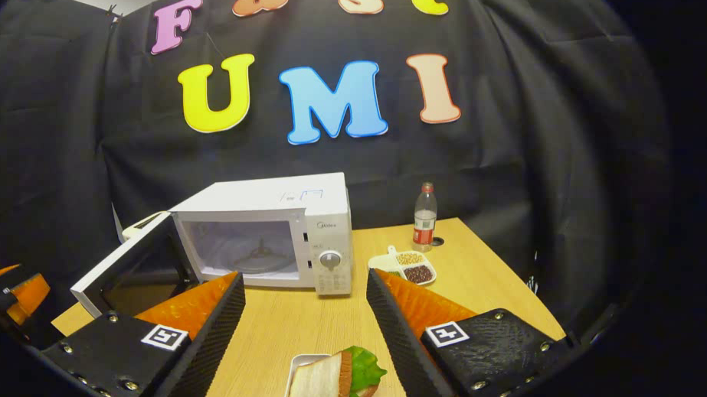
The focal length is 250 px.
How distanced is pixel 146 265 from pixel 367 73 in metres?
0.880

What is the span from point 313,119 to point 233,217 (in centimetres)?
49.1

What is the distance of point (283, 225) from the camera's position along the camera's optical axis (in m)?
0.532

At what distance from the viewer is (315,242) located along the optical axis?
0.453 m

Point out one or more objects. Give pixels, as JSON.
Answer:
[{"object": "microwave", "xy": [270, 236]}]

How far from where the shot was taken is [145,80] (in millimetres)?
633

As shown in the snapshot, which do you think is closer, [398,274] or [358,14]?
[398,274]

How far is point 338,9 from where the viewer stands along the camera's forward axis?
0.663m

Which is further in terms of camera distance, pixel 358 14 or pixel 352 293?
pixel 358 14

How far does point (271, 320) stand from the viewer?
1.400 ft

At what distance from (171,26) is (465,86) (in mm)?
1255

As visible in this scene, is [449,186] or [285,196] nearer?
[285,196]

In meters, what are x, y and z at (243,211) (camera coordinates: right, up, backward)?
(-0.210, -0.032, -0.443)

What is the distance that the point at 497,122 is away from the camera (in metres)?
0.805

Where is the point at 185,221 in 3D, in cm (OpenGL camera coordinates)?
(-36.1, -6.8, -44.7)

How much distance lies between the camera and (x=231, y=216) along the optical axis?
0.443 meters

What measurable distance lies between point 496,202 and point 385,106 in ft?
1.989

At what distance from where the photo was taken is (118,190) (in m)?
0.739
